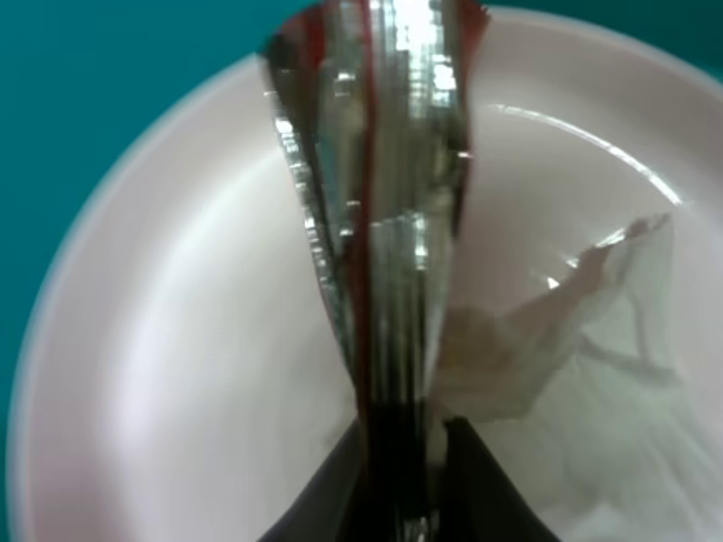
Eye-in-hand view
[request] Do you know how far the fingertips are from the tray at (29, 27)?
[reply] 155 millimetres
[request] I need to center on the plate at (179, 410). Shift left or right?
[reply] left
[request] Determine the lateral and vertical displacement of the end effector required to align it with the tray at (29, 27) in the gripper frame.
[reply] 109 millimetres left; 64 millimetres up
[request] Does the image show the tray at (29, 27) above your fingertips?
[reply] yes
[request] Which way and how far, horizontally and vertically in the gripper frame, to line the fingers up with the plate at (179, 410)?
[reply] 57 millimetres left; 22 millimetres down
